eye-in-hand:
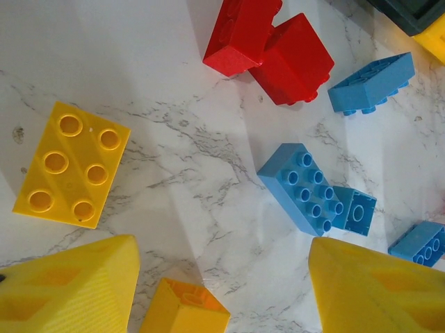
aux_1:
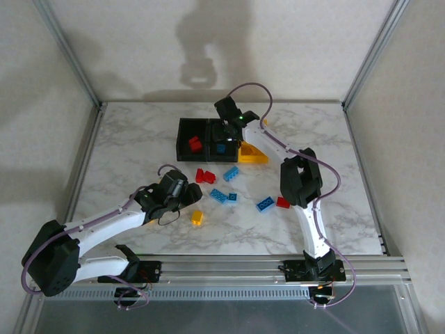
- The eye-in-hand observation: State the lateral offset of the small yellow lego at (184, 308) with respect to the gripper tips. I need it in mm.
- Left: 19 millimetres
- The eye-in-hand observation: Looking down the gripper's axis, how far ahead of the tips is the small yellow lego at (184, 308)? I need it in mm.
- 11 millimetres
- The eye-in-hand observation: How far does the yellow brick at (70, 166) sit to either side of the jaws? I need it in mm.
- Left: 64 millimetres
